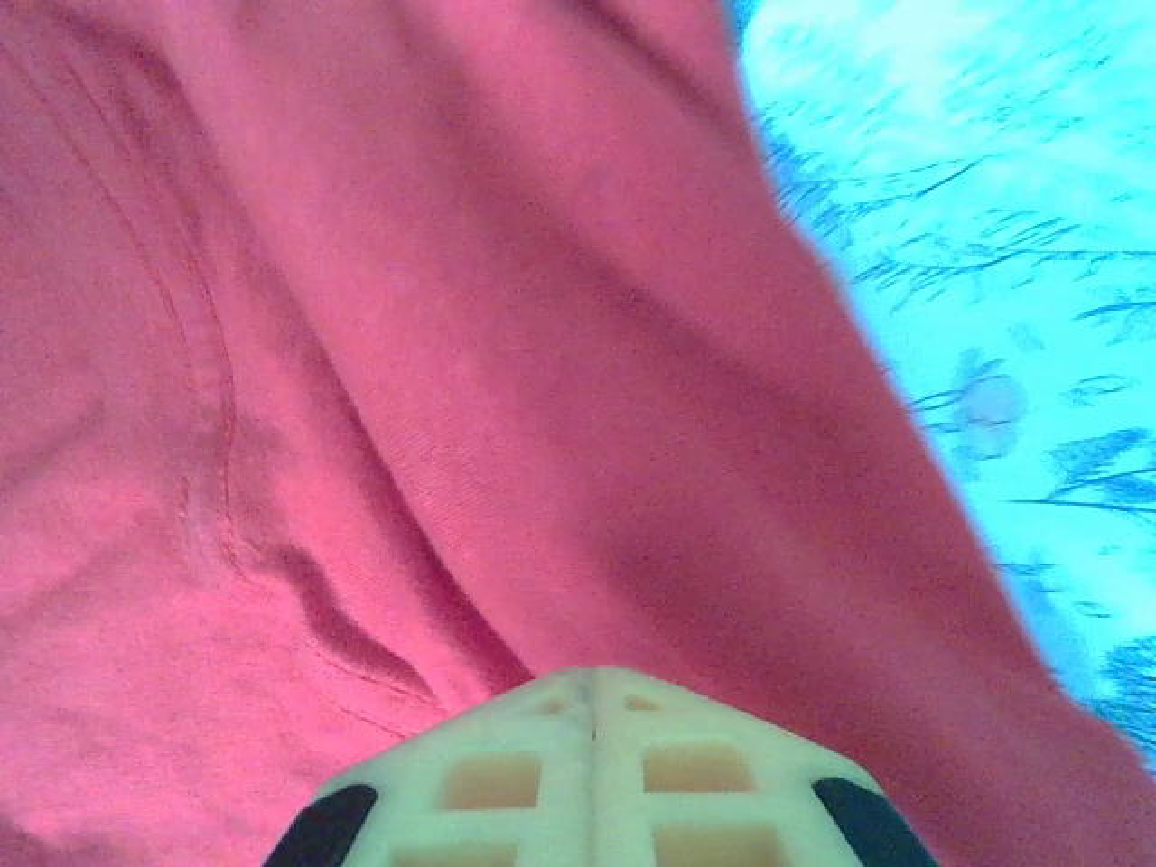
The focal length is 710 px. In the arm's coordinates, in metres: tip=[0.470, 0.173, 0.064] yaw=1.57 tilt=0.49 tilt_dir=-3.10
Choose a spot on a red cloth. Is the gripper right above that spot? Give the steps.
Red cloth: at (542, 416)
Going straight down, the gripper lands at: (594, 637)
Gap right in the image: about -0.009 m
Gap up in the image: about 0.041 m
Image right, in the arm's axes = (cos(yaw), sin(yaw)) = (cos(1.57), sin(1.57)) = (0.001, 1.000)
Image up, in the arm's axes = (-sin(yaw), cos(yaw)) = (-1.000, 0.001)
Move = gap right * image right + gap up * image up = -0.009 * (0.001, 1.000) + 0.041 * (-1.000, 0.001) = (-0.041, -0.009) m
Target = tip + move = (0.470, 0.173) + (-0.041, -0.009) = (0.429, 0.164) m
Length of the move = sqrt((-0.041)^2 + (-0.009)^2) = 0.042 m
Lined up (within 0.02 m)? 0.042 >= 0.02, so no
